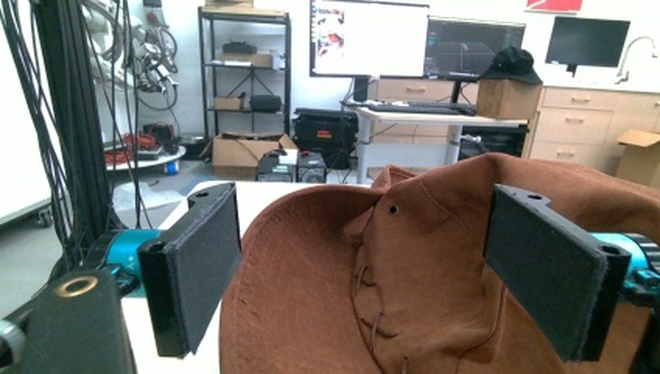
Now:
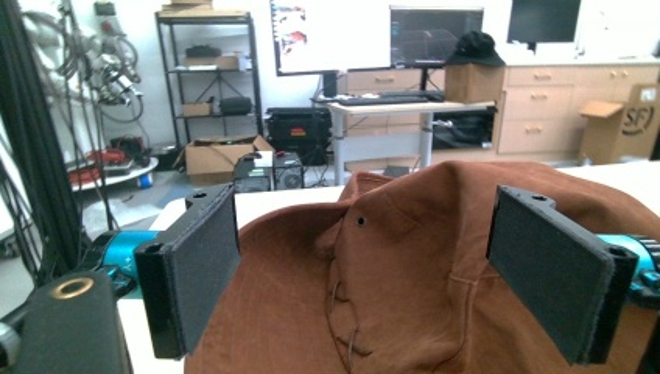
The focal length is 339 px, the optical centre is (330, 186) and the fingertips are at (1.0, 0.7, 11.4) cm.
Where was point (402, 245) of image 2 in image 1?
[434, 235]
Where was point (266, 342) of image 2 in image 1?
[294, 311]
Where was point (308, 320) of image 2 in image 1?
[333, 299]
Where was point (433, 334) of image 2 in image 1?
[462, 321]
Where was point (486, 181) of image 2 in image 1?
[530, 174]
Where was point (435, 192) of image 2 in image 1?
[473, 184]
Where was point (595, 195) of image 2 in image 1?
[647, 196]
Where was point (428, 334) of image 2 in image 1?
[457, 321]
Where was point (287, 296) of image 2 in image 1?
[314, 274]
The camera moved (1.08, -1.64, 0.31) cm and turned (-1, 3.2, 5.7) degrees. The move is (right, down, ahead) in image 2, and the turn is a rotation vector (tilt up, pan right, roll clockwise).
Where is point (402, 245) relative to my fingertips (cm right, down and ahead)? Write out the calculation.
Same point in image 1: (434, 235)
Lens distortion: small
With the camera's turn undone = (434, 235) rotated by (1, -3.2, -5.7) degrees = (417, 219)
Parallax in y = 219 − 245 = -26 px
Pixels from centre = 219 − 186 = 33 px
Depth = (focal length × move down − pixels from centre × move ahead) ÷ parallax = (339 × (-1.64) − 33 × 0.31) ÷ (-26) = (-555.96 − 10.23) ÷ (-26) = -566.19 ÷ (-26) = 21.8 cm
Right of the camera = (x − centre x) × depth ÷ focal length = (402 − 330) × 21.8 ÷ 339 = 4.6 cm
Down from the camera = (y − centre y) × depth ÷ focal length = (245 − 186) × 21.8 ÷ 339 = 3.8 cm
Offset = (right, down, depth) − fingertips = (4.6, 3.8, 21.8) − (1.0, 0.7, 11.4) = (3.6, 3.1, 10.4) cm
Is that point where the fingertips would close? no
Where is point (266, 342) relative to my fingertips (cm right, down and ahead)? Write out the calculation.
Same point in image 1: (294, 311)
Lens distortion: small
With the camera's turn undone = (294, 311) rotated by (1, -3.2, -5.7) degrees = (287, 309)
Parallax in y = 309 − 342 = -33 px
Pixels from centre = 309 − 186 = 123 px
Depth = (focal length × move down − pixels from centre × move ahead) ÷ parallax = (339 × (-1.64) − 123 × 0.31) ÷ (-33) = (-555.96 − 38.13) ÷ (-33) = -594.09 ÷ (-33) = 18.0 cm
Right of the camera = (x − centre x) × depth ÷ focal length = (266 − 330) × 18.0 ÷ 339 = -3.4 cm
Down from the camera = (y − centre y) × depth ÷ focal length = (342 − 186) × 18.0 ÷ 339 = 8.3 cm
Offset = (right, down, depth) − fingertips = (-3.4, 8.3, 18.0) − (1.0, 0.7, 11.4) = (-4.4, 7.6, 6.6) cm
Is that point where the fingertips would close? no
